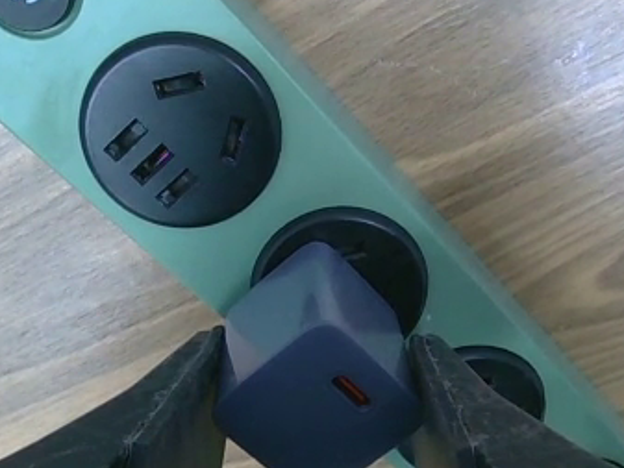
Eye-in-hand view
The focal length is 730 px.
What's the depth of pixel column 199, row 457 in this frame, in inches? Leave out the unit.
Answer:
4.6
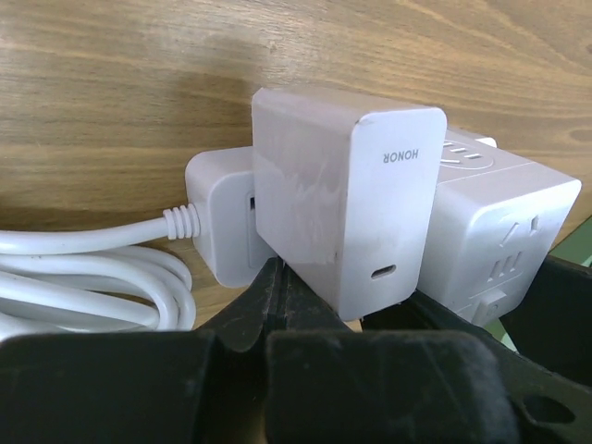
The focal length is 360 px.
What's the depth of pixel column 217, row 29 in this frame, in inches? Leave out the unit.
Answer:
5.2
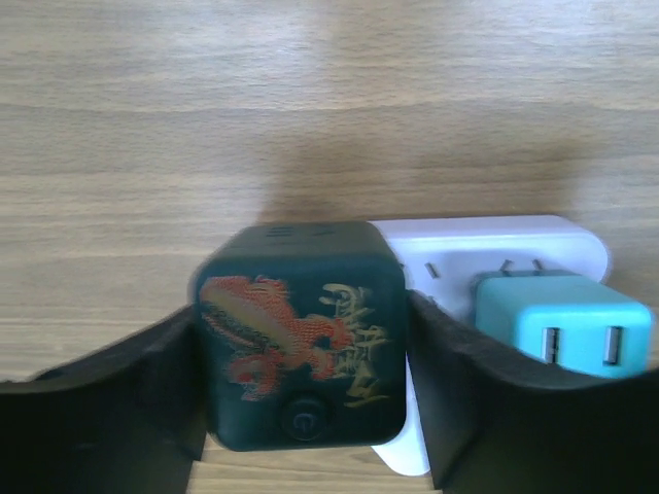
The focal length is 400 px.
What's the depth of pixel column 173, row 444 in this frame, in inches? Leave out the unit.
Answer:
3.7
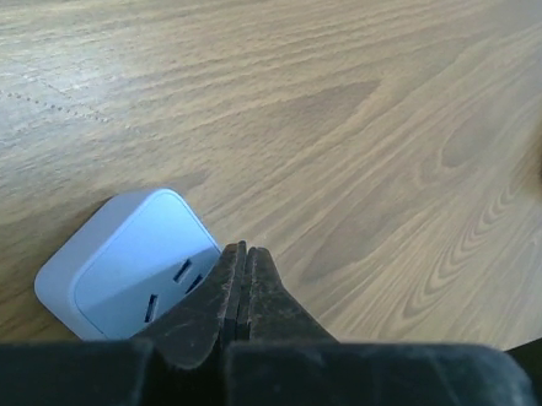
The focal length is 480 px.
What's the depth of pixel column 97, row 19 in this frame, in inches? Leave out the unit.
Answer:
5.8
